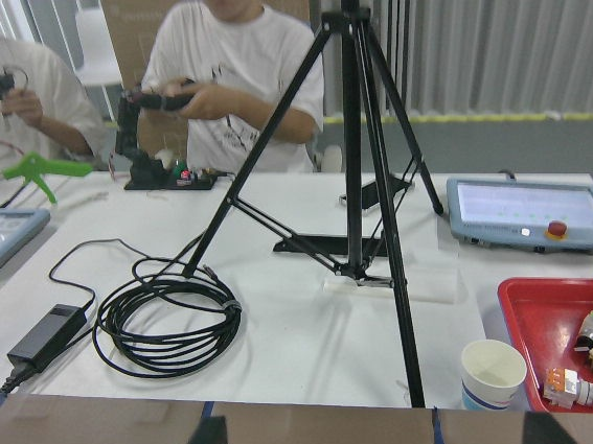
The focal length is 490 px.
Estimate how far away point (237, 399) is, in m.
0.62
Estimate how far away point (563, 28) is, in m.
2.97
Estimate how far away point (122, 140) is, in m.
1.10
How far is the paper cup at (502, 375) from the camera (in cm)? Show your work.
Physical size ~ 6.8 cm
Edge pixels: (461, 375), (525, 375)
Size in the image = 525 - 461 = 64 px
Depth = focal length * physical size / size in the image = 490 * 6.8 / 64 = 52.1 cm
